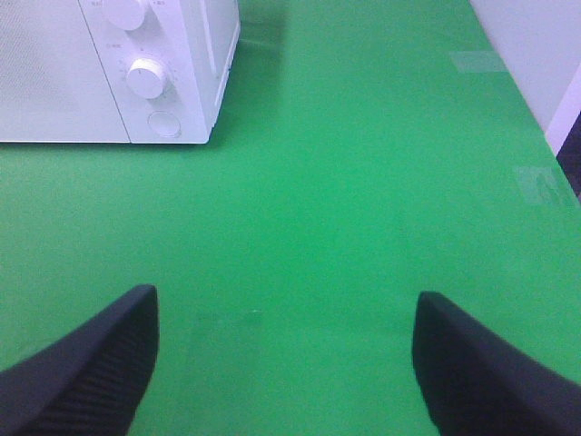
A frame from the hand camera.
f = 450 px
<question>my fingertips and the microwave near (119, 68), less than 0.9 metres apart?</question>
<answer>Yep</answer>
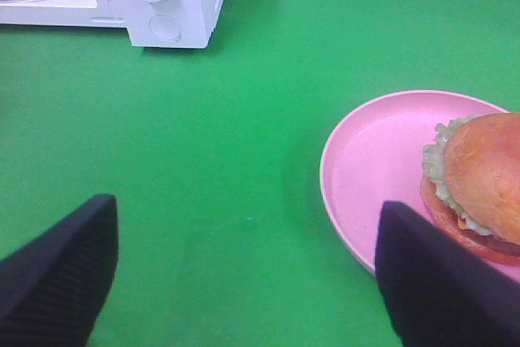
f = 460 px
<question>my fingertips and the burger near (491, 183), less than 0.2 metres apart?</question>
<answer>Nope</answer>
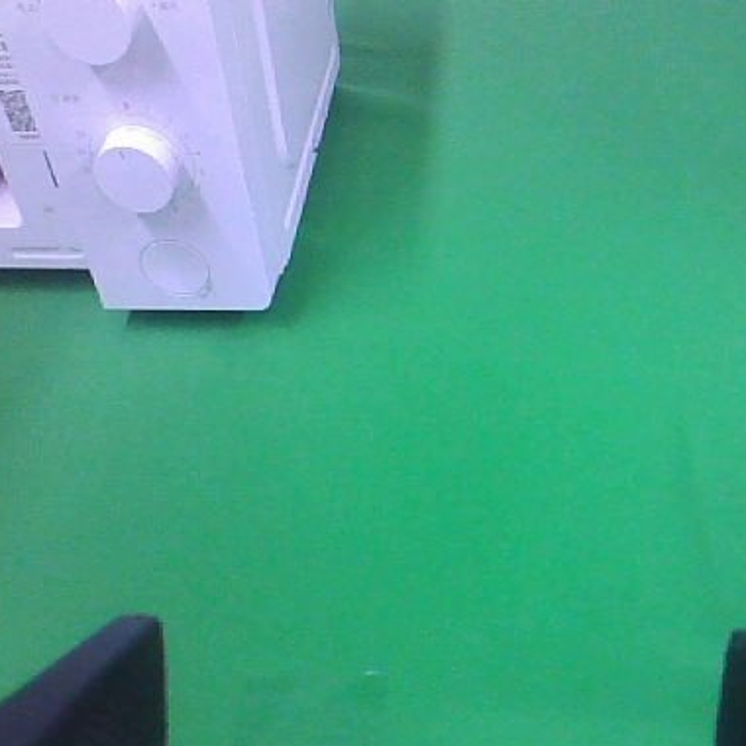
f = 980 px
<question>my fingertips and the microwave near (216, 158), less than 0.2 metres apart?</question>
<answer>Nope</answer>
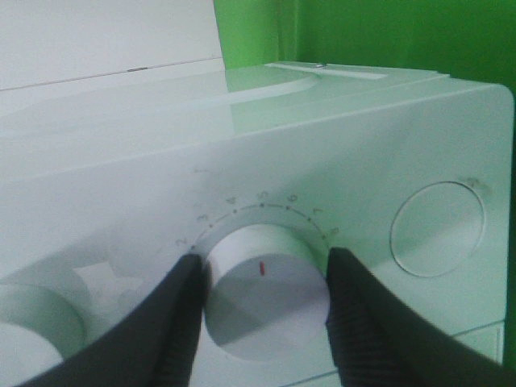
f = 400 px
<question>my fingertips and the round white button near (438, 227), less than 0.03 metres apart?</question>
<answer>Nope</answer>
